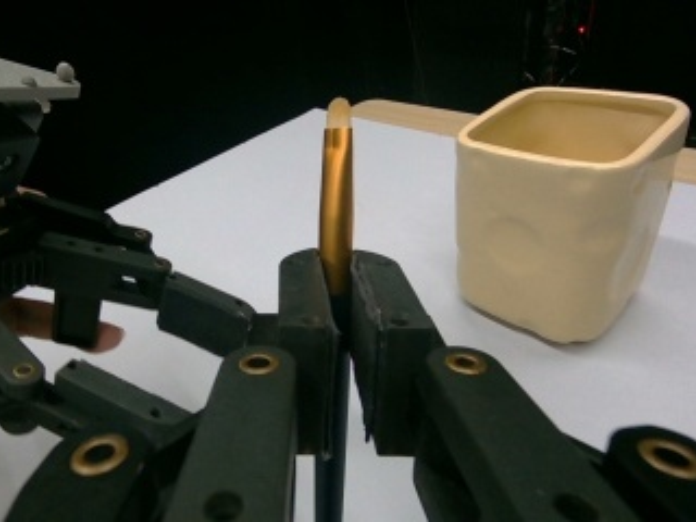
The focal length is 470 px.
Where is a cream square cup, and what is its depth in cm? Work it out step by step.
Pixel: (605, 146)
Edges: (518, 325), (585, 90)
Span in pixels = √((585 - 518)² + (325 - 90)²) = 244 px
Actual span ≈ 13.0 cm
Depth = focal length × actual span / span in pixels = 470 × 13.0 / 244 = 25.0 cm
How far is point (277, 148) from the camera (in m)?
0.562
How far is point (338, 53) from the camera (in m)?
1.560
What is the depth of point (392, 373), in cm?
7.3
